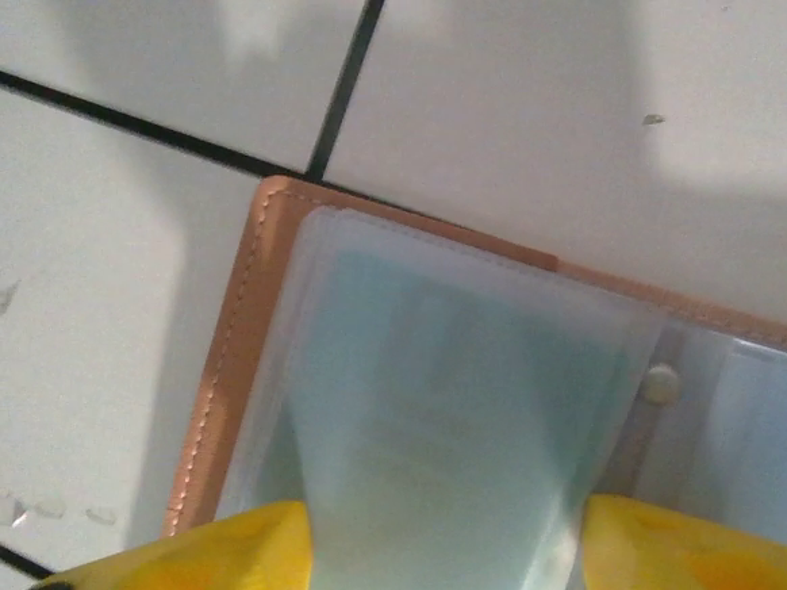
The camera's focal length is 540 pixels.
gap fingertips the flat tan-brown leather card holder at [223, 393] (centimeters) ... 5
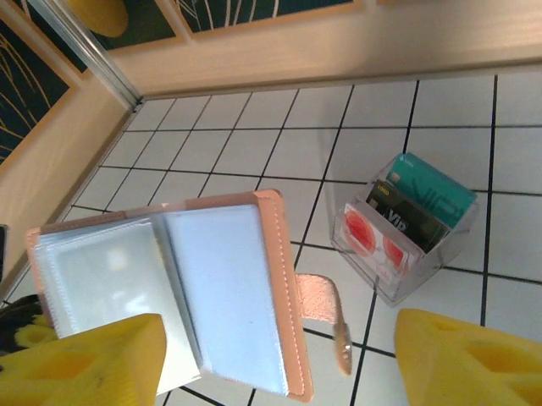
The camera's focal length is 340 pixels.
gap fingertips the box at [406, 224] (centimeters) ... 28
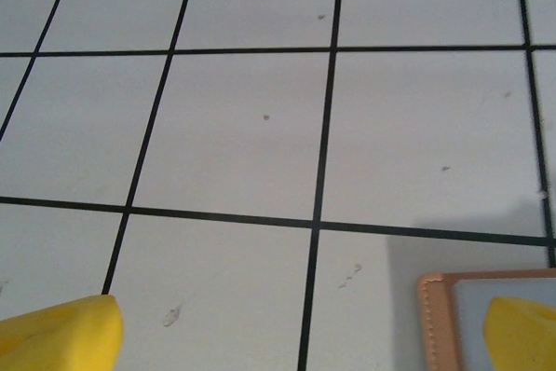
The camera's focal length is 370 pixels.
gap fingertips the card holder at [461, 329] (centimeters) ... 9
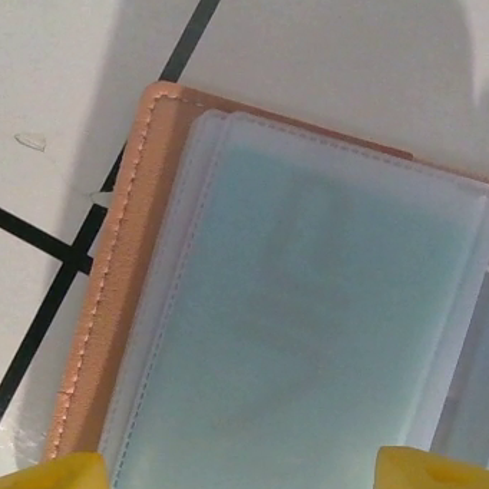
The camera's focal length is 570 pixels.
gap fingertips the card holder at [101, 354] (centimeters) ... 5
